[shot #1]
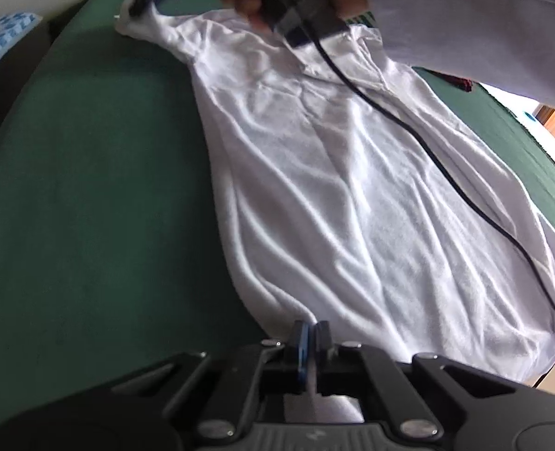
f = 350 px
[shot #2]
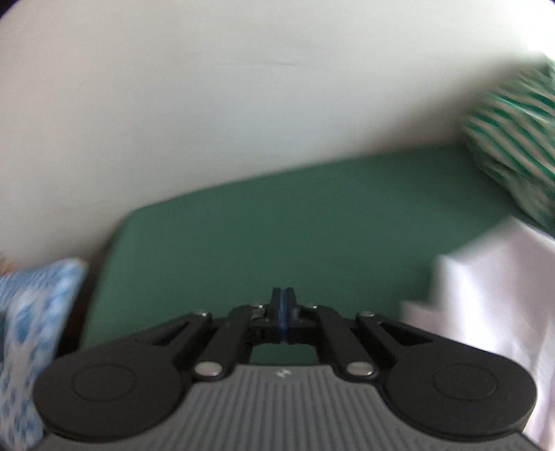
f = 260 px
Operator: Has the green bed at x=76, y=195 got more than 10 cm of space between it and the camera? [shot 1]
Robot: Yes
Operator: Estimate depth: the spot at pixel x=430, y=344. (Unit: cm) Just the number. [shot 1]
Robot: 19.4
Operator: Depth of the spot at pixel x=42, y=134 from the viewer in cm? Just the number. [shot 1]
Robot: 24.3
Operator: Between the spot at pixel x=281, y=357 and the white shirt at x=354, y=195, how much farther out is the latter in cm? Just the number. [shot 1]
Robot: 15.9
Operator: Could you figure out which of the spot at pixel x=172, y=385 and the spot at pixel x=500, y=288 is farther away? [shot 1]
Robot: spot at pixel x=500, y=288
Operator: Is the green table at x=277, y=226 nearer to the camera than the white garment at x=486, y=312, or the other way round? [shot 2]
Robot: white garment
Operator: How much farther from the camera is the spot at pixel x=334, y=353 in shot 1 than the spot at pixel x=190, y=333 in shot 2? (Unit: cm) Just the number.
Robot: 2.7
